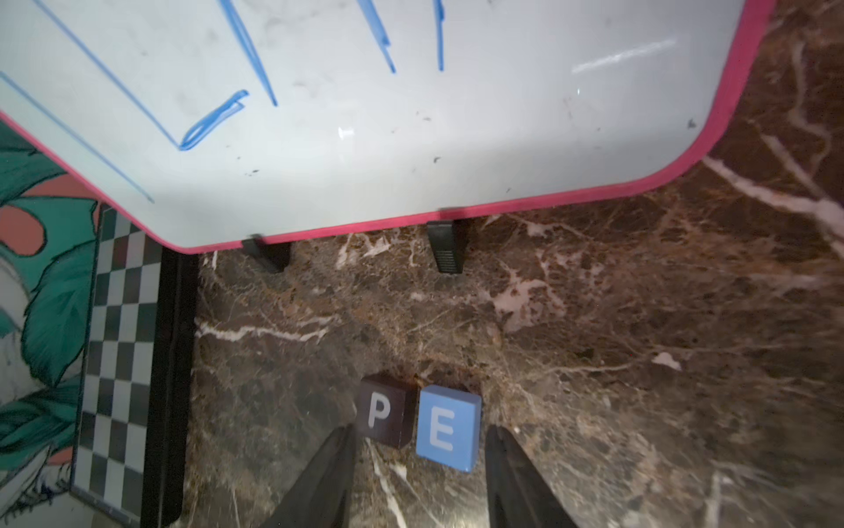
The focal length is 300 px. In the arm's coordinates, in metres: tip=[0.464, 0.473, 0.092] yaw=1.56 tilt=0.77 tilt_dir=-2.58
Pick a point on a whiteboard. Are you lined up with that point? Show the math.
Whiteboard: at (412, 137)
Where the gripper would land if lowered vertically: (472, 401)
Error right in the image ≈ -0.009 m
Error up in the image ≈ 0.106 m
Image right, in the arm's axes = (cos(yaw), sin(yaw)) = (cos(1.56), sin(1.56)) = (0.011, 1.000)
Image up, in the arm's axes = (-sin(yaw), cos(yaw)) = (-1.000, 0.011)
Move = error right · image right + error up · image up = -0.009 · (0.011, 1.000) + 0.106 · (-1.000, 0.011) = (-0.106, -0.008) m
Goal = tip + move = (0.464, 0.473) + (-0.106, -0.008) = (0.358, 0.465) m
Length of the move = √((-0.106)² + (-0.008)²) = 0.106 m
Lined up (within 0.02 m)? 0.106 ≥ 0.02, so no
